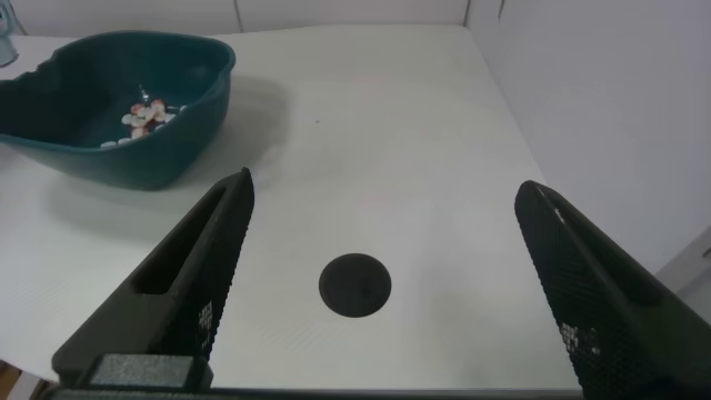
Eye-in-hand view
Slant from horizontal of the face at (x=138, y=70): 73 deg
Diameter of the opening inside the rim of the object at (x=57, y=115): 20.5 cm
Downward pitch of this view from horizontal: 48 deg
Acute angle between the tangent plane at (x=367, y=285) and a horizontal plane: 1 deg
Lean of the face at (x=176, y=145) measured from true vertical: 13 deg
